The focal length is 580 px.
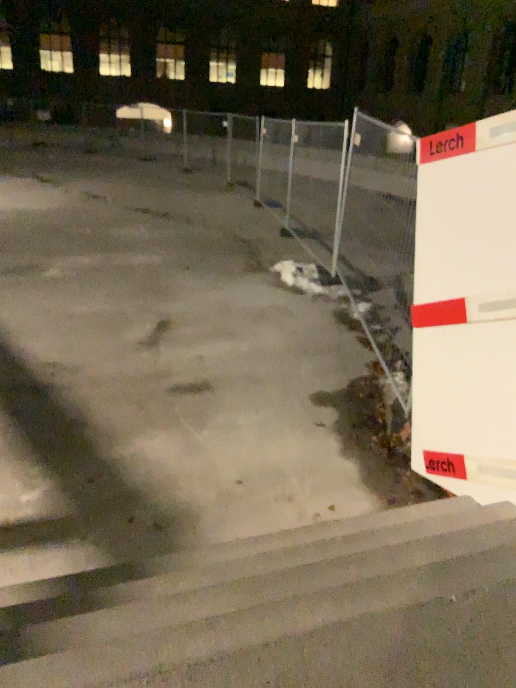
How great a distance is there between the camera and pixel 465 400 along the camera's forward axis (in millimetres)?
3367

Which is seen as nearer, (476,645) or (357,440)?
(476,645)

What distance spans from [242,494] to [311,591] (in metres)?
1.48

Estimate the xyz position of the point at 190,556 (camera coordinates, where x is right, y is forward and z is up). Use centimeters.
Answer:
(-31, 268, -102)

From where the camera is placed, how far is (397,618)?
1.73 metres

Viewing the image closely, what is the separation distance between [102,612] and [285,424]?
7.64 ft

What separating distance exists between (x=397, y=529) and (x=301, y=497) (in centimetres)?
95

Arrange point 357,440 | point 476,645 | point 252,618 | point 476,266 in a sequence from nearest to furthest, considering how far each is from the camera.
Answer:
point 476,645 < point 252,618 < point 476,266 < point 357,440

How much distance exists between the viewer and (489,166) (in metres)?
3.01

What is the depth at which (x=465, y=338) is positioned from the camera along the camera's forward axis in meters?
3.34

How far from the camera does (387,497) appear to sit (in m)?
3.52

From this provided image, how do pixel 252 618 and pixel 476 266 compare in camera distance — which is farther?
pixel 476 266

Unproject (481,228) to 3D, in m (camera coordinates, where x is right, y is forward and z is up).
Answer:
(1.21, 3.13, 0.58)

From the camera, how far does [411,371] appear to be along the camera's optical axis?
12.5 ft

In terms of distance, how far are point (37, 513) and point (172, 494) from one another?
2.50 feet

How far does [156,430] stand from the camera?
4.12 m

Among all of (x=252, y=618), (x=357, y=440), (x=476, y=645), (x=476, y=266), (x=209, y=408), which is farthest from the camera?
(x=209, y=408)

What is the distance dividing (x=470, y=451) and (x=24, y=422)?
2.96 metres

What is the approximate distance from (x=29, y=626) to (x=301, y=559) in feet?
3.53

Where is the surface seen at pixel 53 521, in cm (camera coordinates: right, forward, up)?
(-113, 320, -102)

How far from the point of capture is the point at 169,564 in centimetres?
259

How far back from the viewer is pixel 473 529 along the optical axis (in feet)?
7.98
